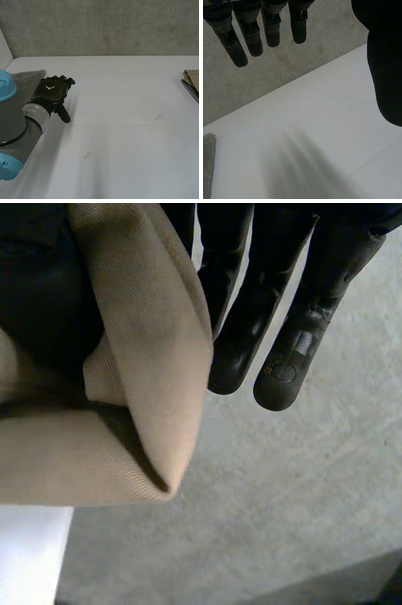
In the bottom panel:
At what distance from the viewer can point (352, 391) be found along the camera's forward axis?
2.081ft

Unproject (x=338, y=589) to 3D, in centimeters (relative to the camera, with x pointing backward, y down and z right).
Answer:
(-98.2, 53.6, 39.6)

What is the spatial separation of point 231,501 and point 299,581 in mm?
401

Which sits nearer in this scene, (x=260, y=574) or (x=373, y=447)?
(x=373, y=447)

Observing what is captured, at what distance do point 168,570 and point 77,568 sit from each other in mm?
224

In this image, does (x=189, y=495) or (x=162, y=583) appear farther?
(x=162, y=583)

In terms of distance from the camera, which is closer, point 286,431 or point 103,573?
point 286,431

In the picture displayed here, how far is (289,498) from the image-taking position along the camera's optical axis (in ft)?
2.477

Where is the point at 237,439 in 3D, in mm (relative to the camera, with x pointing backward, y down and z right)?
(-649, 69, 71)

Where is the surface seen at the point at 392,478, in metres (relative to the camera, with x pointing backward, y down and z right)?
(-0.770, 0.166, 0.428)

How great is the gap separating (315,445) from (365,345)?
215mm

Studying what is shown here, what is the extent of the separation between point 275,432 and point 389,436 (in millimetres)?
247

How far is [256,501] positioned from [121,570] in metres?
0.380

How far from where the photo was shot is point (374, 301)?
550 mm

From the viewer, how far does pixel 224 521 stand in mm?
762

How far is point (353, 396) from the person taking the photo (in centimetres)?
63.9

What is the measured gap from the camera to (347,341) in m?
0.579

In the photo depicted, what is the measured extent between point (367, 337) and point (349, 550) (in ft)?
1.950

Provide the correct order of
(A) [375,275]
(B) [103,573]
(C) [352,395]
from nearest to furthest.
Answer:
(A) [375,275], (C) [352,395], (B) [103,573]

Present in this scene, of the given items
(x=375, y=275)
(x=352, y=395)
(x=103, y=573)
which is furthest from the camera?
(x=103, y=573)

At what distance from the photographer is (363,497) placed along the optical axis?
790 millimetres

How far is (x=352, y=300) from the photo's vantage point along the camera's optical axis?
54.3 centimetres

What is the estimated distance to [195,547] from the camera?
796 millimetres
